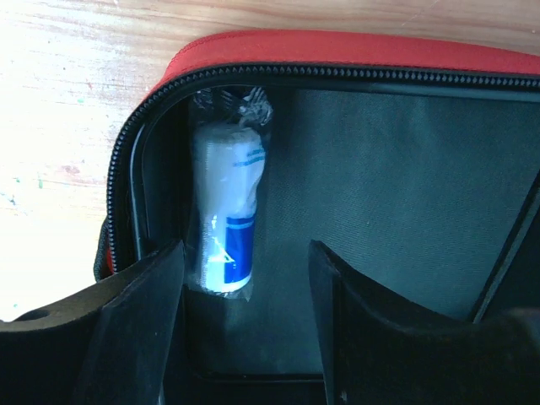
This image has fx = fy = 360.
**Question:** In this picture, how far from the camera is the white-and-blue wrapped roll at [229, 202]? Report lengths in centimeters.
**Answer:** From where the picture was taken, the white-and-blue wrapped roll at [229, 202] is about 16.7 cm away.

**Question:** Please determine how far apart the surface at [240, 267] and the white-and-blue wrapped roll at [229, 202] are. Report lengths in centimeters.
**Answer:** The real-world distance between the surface at [240, 267] and the white-and-blue wrapped roll at [229, 202] is approximately 3.8 cm.

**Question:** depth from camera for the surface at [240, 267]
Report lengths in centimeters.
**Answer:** Looking through the camera, the surface at [240, 267] is about 18.6 cm away.

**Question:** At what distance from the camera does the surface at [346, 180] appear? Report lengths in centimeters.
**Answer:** Measured from the camera, the surface at [346, 180] is 20.4 cm away.

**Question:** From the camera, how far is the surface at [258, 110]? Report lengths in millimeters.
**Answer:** The surface at [258, 110] sits 160 mm from the camera.

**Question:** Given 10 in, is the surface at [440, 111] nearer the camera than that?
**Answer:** Yes.

